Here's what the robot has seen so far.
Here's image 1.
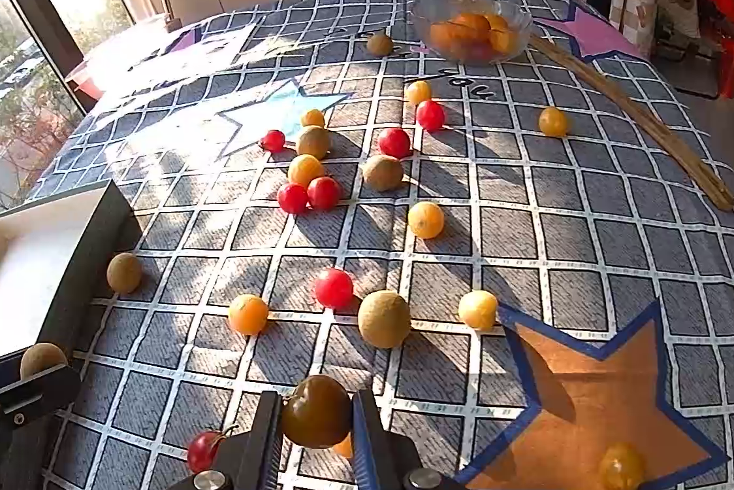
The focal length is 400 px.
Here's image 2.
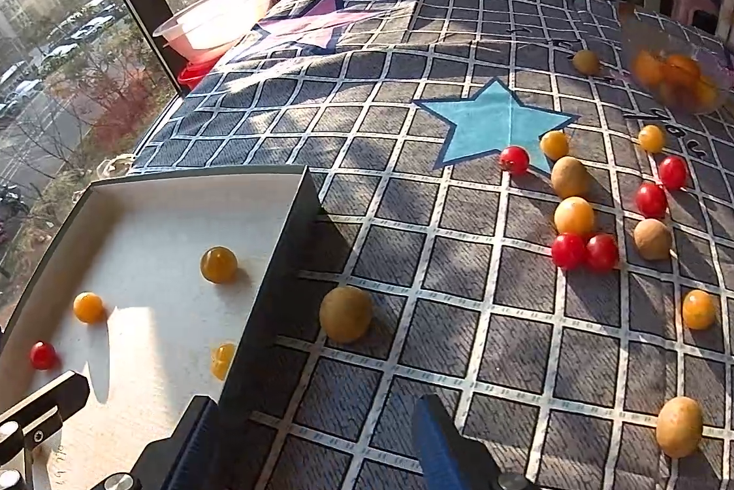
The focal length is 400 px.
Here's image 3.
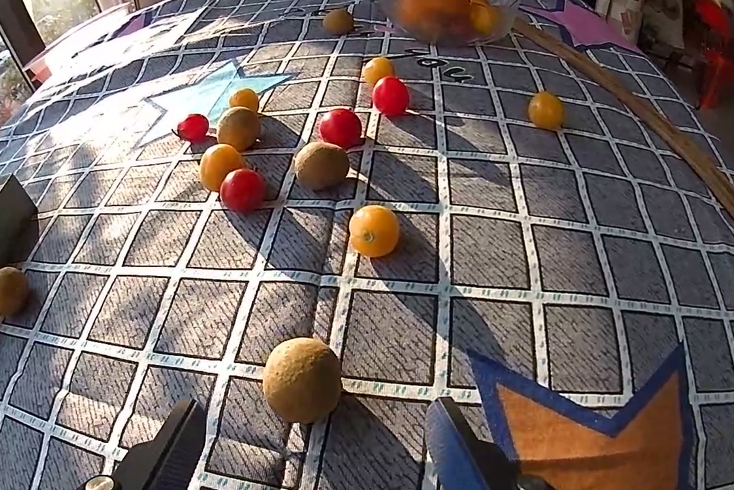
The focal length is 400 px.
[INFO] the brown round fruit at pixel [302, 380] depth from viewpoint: 11.8 centimetres
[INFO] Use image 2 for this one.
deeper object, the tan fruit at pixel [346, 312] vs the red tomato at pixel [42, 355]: The red tomato
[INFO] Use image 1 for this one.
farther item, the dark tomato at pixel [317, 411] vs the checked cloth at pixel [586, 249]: The checked cloth
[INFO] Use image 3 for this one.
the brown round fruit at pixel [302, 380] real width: 2.4 centimetres
